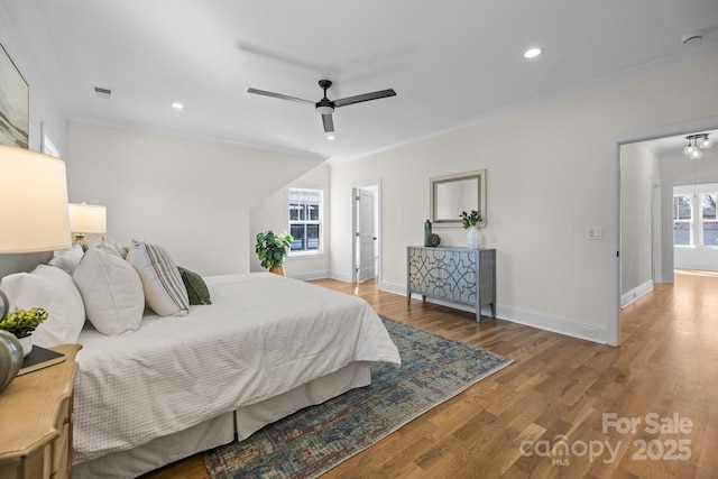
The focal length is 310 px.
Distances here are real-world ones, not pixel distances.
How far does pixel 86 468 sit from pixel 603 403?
2.87 m

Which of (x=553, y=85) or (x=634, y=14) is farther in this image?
(x=553, y=85)

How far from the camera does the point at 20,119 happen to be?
207cm

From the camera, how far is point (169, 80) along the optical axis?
299cm

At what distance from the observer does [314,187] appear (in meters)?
6.65

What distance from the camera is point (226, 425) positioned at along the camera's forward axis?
1.66 meters

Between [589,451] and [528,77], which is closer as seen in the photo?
[589,451]

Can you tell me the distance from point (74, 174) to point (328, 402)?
14.2ft

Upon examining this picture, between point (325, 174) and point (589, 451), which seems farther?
point (325, 174)

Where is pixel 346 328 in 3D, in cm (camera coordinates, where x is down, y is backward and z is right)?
(59, -205, -9)

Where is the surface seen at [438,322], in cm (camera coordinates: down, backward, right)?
(101, -376, 96)

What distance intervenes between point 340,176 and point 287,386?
5.26 metres

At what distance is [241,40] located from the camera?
7.76ft

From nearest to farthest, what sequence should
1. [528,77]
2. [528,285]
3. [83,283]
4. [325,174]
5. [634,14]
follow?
[83,283], [634,14], [528,77], [528,285], [325,174]

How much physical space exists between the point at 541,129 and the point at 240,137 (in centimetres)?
414

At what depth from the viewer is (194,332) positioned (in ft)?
5.16

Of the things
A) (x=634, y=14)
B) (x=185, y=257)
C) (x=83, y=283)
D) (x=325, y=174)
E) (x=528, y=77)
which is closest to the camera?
(x=83, y=283)

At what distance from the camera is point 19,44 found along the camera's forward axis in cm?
220

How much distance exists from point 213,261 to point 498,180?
4.34 m

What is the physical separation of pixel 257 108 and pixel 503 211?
10.6ft

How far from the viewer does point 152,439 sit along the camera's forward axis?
4.51 ft

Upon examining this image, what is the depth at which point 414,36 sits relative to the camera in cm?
232

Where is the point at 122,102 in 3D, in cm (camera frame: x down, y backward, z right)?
(-155, -351, -268)
